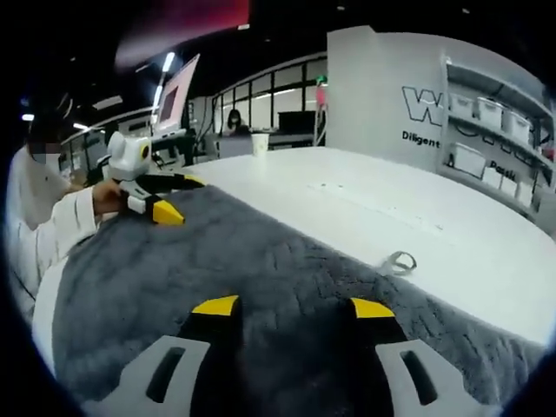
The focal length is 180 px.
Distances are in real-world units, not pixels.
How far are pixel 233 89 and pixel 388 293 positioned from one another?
6.598 meters

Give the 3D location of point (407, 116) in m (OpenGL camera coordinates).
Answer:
(1.540, 1.276, -1.733)

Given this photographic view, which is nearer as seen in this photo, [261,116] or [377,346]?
[377,346]

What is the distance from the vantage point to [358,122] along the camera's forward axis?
220.9 centimetres

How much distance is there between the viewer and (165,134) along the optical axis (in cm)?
36.7

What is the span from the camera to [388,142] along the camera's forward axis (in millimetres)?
2057

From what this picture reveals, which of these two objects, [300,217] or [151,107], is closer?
[300,217]

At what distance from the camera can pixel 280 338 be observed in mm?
95

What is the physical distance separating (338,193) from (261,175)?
19.2 cm

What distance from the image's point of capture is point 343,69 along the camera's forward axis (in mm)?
1940

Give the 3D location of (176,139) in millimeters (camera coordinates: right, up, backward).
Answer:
(-315, 218, -419)

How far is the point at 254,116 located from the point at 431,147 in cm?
445.7

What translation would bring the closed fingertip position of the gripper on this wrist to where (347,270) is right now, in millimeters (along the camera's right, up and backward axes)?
(41, 8, -21)

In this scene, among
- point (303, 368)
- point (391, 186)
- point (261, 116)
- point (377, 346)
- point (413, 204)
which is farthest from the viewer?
point (261, 116)

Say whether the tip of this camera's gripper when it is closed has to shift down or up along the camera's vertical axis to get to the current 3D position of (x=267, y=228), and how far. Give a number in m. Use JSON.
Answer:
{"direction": "up", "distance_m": 0.042}

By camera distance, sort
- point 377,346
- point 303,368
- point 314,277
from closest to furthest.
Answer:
point 377,346 < point 303,368 < point 314,277

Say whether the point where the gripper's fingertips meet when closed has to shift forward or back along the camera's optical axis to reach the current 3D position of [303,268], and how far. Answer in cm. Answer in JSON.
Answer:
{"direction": "forward", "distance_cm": 2.5}

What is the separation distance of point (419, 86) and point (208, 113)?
7132 mm

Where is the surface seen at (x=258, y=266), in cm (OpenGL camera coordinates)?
(-2.6, -4.4, -15.4)

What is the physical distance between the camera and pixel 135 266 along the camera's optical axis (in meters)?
0.138

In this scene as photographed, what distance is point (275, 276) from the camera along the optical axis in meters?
0.144

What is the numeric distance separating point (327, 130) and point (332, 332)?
2843mm

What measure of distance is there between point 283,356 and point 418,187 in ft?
1.593

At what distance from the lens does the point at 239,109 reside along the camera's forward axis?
4943 mm

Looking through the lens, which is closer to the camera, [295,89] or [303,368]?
[303,368]

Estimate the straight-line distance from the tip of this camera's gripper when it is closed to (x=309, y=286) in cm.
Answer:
0.9

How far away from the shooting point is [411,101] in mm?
1601
